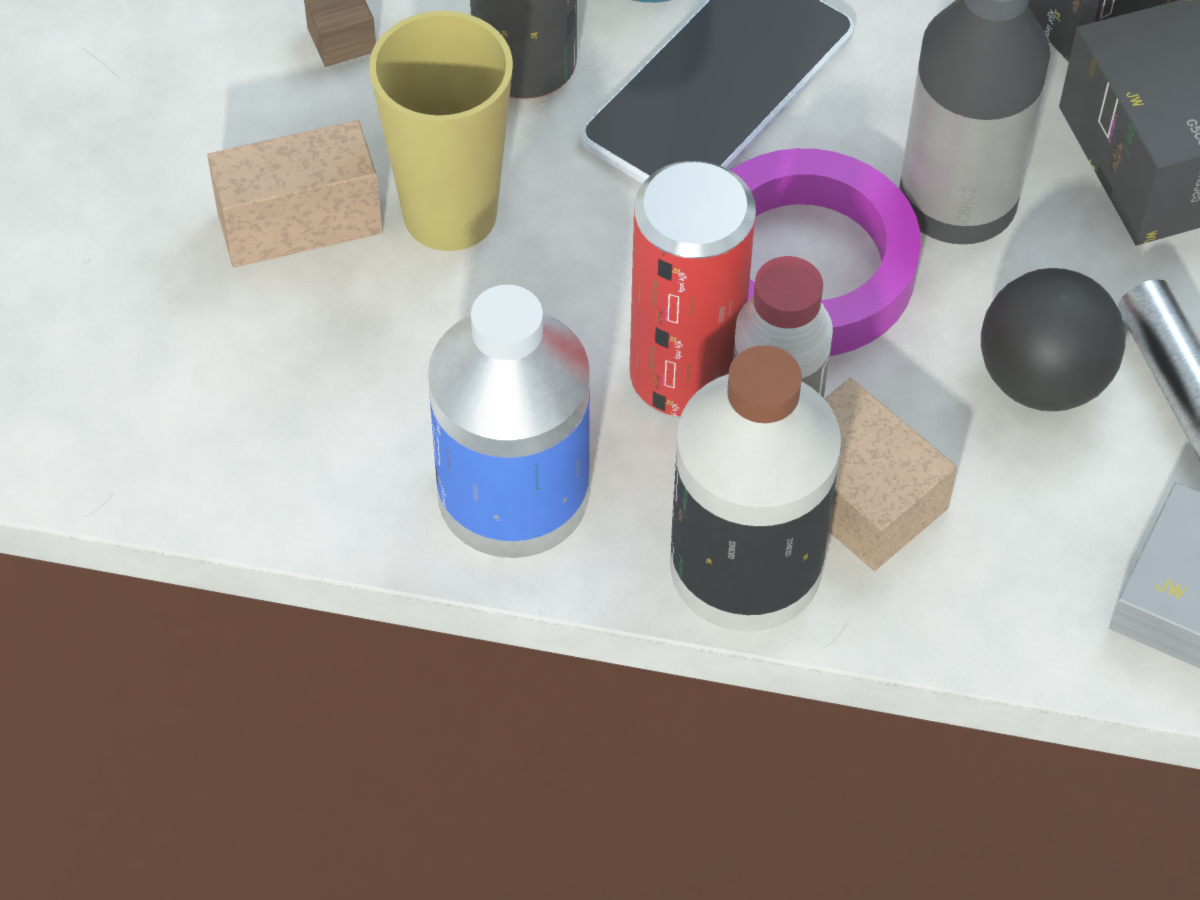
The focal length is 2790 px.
Operator: Are the camera and the block at pixel (340, 29) separated by more than 300 cm? Write 1 for yes and 0 for no.
Robot: 0
Operator: Checking: how far is the box at pixel (296, 193) from my camera right now?
Robot: About 132 cm
Operator: Say the depth of the ball at pixel (1053, 339).
Robot: About 126 cm
Operator: i need the depth for the spot at pixel (617, 417)
Robot: About 131 cm
Operator: Work out how far the cup at pixel (444, 148) is from the camera's viewpoint.
Robot: About 129 cm
